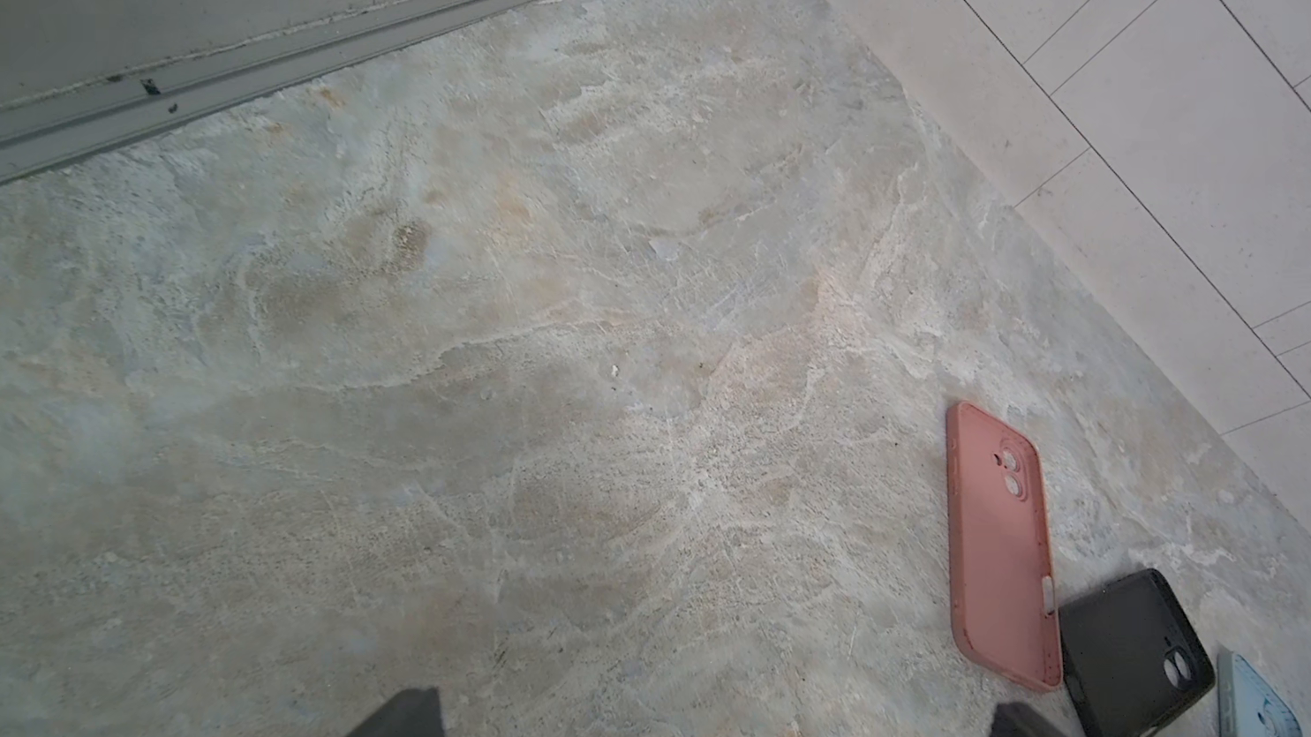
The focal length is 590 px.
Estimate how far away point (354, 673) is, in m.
0.176
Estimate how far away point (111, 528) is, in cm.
16.2
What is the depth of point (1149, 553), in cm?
44.2
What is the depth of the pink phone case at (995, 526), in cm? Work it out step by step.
Actual size ≈ 15.4 cm
Edges: (984, 412), (1011, 679)
Apparent size = √((1011 − 984)² + (679 − 412)²) = 268 px
Depth = focal length × actual size ÷ apparent size = 590 × 15.4 ÷ 268 = 33.9 cm
